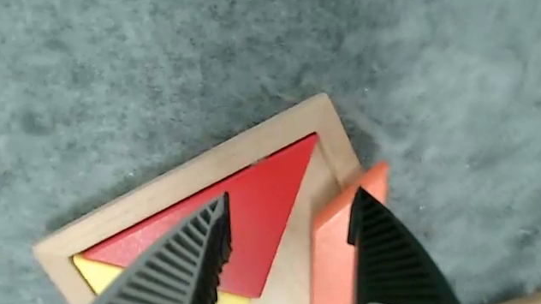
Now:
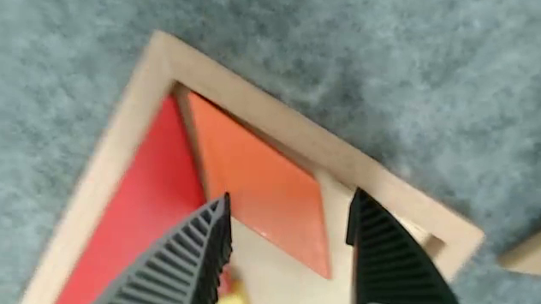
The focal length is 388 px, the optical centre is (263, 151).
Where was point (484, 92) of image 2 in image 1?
[510, 186]
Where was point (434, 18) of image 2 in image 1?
[501, 122]
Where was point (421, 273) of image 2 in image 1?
on the gripper
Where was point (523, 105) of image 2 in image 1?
[530, 206]
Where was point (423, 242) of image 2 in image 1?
hidden
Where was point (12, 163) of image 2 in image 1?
[122, 109]
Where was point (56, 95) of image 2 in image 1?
[193, 68]
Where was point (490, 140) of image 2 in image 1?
[500, 223]
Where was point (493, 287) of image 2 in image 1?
out of view
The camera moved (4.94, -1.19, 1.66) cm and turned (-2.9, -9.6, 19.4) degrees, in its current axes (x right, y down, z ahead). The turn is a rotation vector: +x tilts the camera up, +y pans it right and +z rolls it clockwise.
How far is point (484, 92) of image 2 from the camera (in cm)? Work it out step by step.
Match in image 1: (510, 186)
Lens distortion: small
With the camera's turn undone = (510, 186) rotated by (2.9, 9.6, -19.4) degrees = (607, 62)
Parallax in x = 607 - 484 = 123 px
Pixels from centre = 607 - 263 = 344 px
Depth = (focal length × move right - pixels from centre × move ahead) / parallax = (388 × 4.94 - 344 × 1.66) / 123 = (1916.72 - 571.04) / 123 = 1345.68 / 123 = 10.9 cm
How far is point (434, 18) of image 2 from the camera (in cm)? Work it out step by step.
Match in image 1: (501, 122)
Lens distortion: small
With the camera's turn undone = (501, 122) rotated by (2.9, 9.6, -19.4) degrees = (573, -3)
Parallax in x = 573 - 434 = 139 px
Pixels from centre = 573 - 263 = 310 px
Depth = (focal length × move right - pixels from centre × move ahead) / parallax = (388 × 4.94 - 310 × 1.66) / 139 = (1916.72 - 514.6) / 139 = 1402.12 / 139 = 10.1 cm
